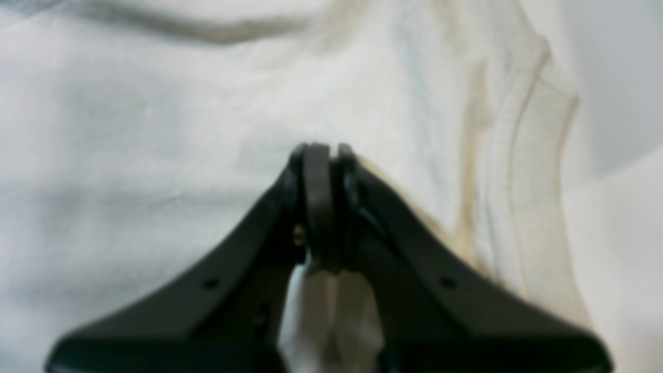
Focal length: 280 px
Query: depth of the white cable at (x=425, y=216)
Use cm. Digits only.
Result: No white cable in this image
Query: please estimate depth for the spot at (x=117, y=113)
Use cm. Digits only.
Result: 11.9
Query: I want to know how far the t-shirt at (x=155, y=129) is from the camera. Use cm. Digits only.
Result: 12.0
